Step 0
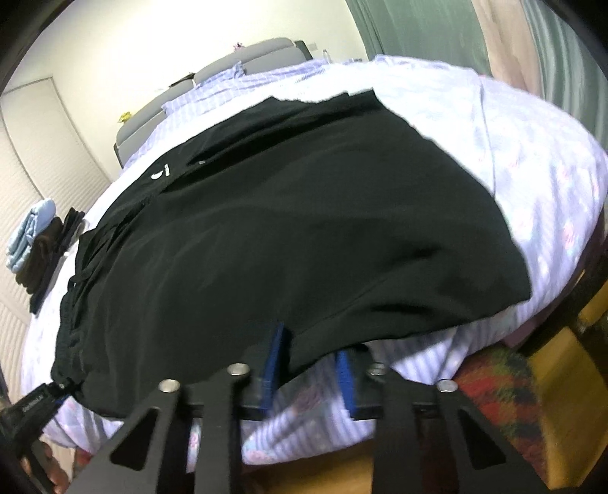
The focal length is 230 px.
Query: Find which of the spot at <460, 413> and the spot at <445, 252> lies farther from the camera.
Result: The spot at <445, 252> lies farther out.
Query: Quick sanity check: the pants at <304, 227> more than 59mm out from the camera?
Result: Yes
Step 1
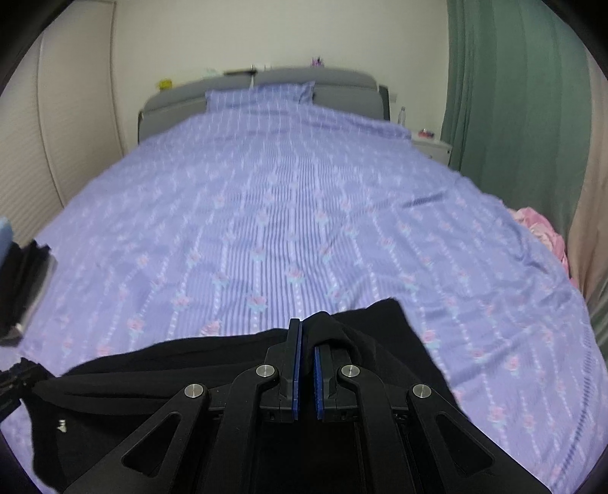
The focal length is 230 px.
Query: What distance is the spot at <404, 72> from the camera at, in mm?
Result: It's 1317mm away.
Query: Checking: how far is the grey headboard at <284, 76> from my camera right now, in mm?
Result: The depth is 1214mm.
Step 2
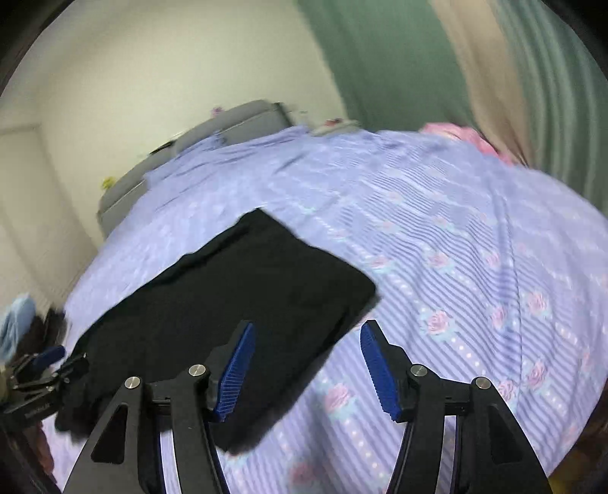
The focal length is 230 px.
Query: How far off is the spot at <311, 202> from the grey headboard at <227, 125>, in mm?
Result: Estimated: 1631mm.
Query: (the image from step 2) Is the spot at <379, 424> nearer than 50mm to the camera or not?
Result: No
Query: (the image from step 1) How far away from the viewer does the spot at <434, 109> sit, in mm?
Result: I'd say 1516mm.
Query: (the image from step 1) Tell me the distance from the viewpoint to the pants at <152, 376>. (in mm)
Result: Somewhere near 158mm.
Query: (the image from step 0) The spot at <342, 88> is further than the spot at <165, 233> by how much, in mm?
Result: My estimate is 139mm.
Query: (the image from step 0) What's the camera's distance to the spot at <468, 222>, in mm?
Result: Its depth is about 110mm.
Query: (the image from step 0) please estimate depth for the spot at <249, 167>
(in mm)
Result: Somewhere near 210mm.
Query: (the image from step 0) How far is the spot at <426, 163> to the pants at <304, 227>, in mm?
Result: Roughly 105mm.
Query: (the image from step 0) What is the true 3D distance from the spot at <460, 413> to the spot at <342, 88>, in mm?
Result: 458mm
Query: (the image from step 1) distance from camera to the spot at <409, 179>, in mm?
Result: I'd estimate 538mm.
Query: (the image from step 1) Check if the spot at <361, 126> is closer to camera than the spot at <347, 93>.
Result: Yes
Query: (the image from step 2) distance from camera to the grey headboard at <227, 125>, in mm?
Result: That's 1539mm.
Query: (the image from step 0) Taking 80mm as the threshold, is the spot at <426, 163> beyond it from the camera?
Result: Yes
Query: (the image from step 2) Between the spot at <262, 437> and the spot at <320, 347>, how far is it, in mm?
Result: I'd say 87mm.
